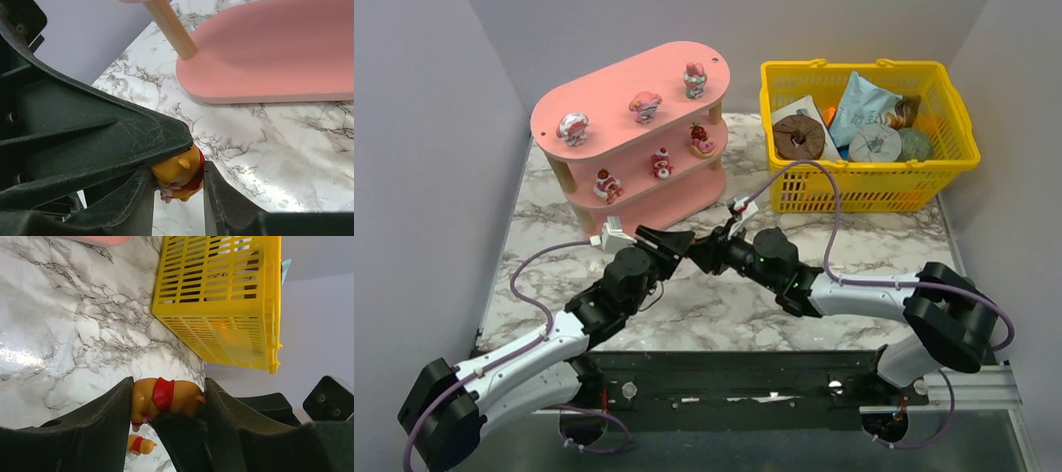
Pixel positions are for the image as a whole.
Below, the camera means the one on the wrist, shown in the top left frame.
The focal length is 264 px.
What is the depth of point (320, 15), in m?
0.33
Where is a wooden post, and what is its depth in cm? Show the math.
Pixel: (171, 28)
Opposite edges: (162, 33), (180, 21)
Span in the image = √((180 − 162)² + (33 − 21)²) = 22 px
Real span ≈ 2.9 cm
Depth = focal length × real span ÷ span in the image = 264 × 2.9 ÷ 22 = 34.8 cm
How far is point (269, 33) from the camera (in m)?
0.36
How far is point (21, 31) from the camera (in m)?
0.18
